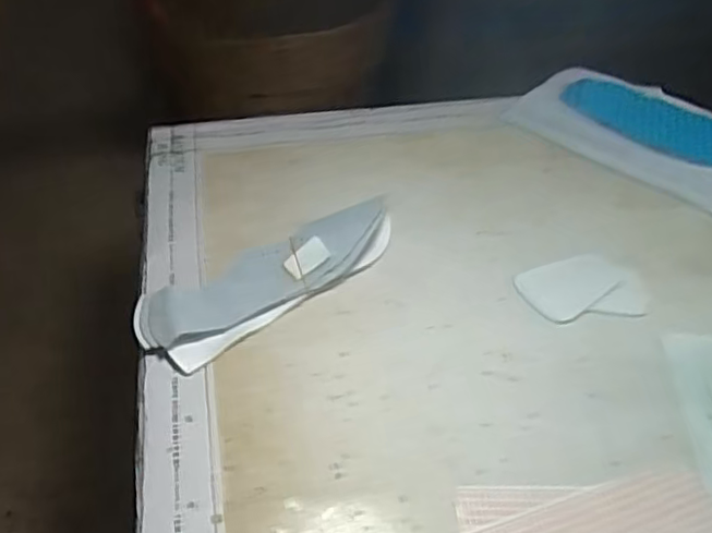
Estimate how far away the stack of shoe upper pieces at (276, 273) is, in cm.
71.6
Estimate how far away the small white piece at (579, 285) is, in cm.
70.5
